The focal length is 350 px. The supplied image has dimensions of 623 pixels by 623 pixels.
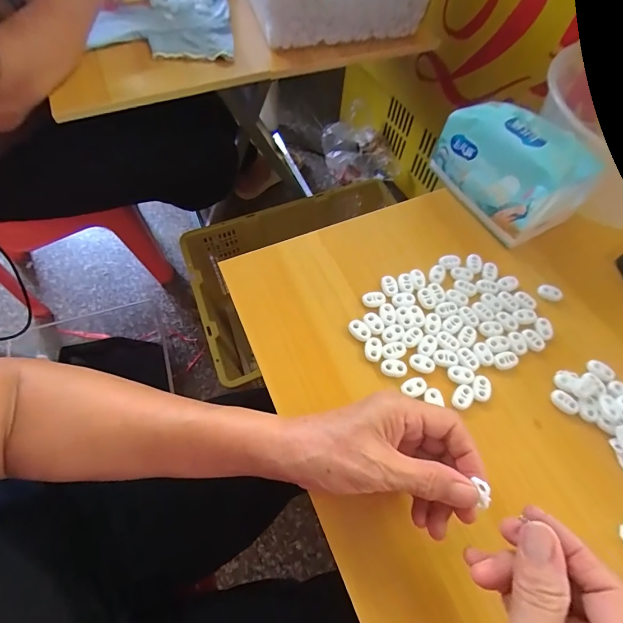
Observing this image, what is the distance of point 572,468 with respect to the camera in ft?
0.941

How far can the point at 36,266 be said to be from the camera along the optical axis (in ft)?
3.094

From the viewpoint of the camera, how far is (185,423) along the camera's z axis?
0.253 m

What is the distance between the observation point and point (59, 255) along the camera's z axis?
0.952 meters

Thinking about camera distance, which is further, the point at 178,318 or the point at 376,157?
the point at 376,157

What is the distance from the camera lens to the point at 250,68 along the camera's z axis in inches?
19.80

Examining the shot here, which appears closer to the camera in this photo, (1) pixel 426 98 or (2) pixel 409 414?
(2) pixel 409 414

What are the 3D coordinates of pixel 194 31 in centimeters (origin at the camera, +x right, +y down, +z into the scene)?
(-18.2, -43.6, 55.1)

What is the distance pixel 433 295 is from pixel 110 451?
0.302m

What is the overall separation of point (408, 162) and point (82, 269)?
95.3cm

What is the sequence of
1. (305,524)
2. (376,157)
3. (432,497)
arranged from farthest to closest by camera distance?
(376,157)
(305,524)
(432,497)

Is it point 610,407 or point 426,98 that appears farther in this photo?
point 426,98

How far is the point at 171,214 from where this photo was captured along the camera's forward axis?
1.030 meters

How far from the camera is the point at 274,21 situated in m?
0.508

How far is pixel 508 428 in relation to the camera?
29.8 cm

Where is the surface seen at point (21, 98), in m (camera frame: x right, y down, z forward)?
(-0.344, -0.252, 0.421)

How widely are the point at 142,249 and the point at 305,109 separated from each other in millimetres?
887

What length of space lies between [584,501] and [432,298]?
199 millimetres

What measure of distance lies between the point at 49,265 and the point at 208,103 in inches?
27.49

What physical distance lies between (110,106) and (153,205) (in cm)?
55.3

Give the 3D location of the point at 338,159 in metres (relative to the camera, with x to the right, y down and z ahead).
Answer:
(0.082, -0.458, 1.071)

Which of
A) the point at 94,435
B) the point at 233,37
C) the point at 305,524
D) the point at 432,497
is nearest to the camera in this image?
the point at 432,497

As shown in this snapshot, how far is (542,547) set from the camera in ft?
0.609
